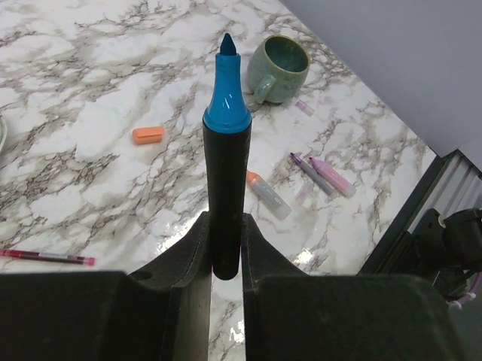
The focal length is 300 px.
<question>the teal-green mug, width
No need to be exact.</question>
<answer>4 inches</answer>
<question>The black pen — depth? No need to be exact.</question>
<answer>4 inches</answer>
